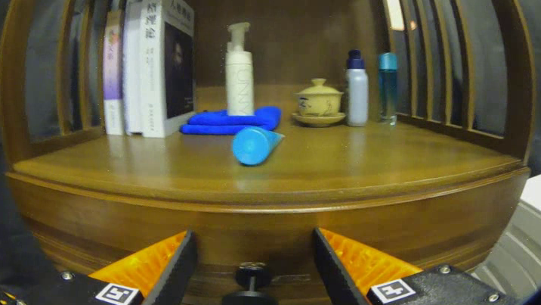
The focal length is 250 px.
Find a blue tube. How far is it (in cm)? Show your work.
Location: (257, 144)
Edge pixels: (232, 140), (271, 153)
Apparent size = sqrt((271 - 232)^2 + (153 - 140)^2) = 41 px
Actual size: about 3.4 cm
Depth = focal length * actual size / apparent size = 250 * 3.4 / 41 = 20.7 cm
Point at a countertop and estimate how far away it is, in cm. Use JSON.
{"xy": [366, 169], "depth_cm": 17.5}
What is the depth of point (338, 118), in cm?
37.7
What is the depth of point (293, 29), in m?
0.461
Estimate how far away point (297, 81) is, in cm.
48.5
